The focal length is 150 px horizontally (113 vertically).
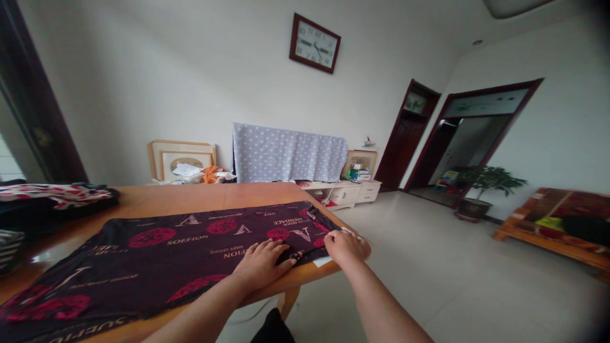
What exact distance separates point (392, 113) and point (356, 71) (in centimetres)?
100.6

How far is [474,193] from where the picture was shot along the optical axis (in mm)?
2382

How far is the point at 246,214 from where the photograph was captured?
0.607m

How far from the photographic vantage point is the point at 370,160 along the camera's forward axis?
105.79 inches

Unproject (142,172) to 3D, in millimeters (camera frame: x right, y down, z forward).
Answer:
(-1599, -44, 1491)

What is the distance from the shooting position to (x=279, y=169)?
1.676 meters

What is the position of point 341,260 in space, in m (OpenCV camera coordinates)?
(0.081, 0.260, 0.352)

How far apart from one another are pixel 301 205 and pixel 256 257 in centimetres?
38.0

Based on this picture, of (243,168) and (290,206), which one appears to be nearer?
(290,206)

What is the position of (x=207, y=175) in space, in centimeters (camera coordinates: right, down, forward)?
(-90.7, -1.0, 139.8)

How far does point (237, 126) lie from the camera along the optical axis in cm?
130.4

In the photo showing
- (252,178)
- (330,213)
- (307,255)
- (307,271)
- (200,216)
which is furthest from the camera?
(252,178)

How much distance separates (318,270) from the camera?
389 mm

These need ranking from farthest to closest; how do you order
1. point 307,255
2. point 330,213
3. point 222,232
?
point 330,213 > point 222,232 > point 307,255

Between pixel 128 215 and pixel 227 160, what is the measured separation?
1180 millimetres

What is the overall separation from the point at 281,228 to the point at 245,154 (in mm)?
1149

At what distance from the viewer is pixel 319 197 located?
2.159m

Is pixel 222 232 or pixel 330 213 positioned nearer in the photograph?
pixel 222 232

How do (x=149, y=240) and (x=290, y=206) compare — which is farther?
(x=290, y=206)

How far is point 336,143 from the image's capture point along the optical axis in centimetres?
186.2

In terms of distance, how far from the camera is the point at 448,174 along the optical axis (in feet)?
13.830

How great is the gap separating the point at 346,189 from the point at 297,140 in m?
1.072

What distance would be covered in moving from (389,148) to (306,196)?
2798mm
